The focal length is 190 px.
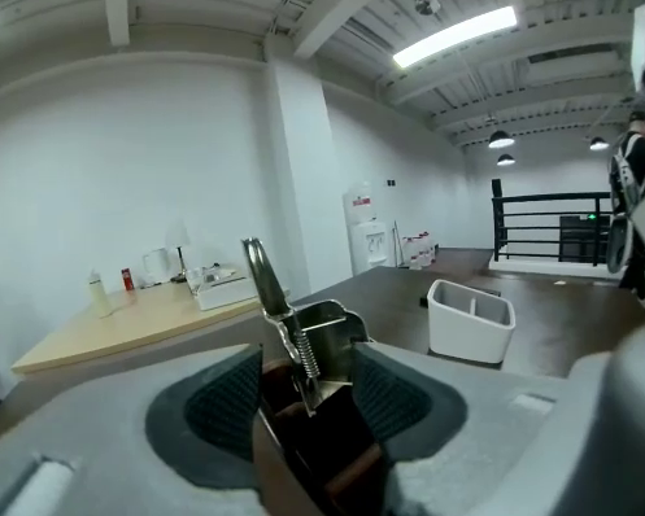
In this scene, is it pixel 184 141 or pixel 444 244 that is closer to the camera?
pixel 184 141

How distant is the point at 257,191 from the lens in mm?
1553

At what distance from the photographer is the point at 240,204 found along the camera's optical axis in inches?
58.07

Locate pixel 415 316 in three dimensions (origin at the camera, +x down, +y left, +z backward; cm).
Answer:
(12.1, -19.1, -37.5)

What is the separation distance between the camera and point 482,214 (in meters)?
4.243

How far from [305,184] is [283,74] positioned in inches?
42.34

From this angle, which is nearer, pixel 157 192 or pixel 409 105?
pixel 157 192

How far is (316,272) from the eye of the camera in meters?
1.689

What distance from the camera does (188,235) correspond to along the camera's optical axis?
124.6 centimetres

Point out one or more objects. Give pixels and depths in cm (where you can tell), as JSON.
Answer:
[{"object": "dark tabletop", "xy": [395, 289], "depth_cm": 52.7}, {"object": "white two-compartment plastic container", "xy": [467, 323], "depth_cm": 22.4}, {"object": "dark handle", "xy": [282, 309]}, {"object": "open dark-brown wooden box", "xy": [301, 502]}]

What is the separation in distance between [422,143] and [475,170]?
2.050 m

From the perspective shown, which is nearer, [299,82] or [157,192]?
[157,192]

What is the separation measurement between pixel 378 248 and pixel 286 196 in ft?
3.670

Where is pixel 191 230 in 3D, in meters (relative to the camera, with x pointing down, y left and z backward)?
(-0.201, 0.955, -1.253)

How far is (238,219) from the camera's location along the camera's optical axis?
1.471 m

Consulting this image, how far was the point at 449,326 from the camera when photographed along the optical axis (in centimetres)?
24.2

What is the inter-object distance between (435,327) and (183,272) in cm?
125.8

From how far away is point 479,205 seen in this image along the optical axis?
4243mm
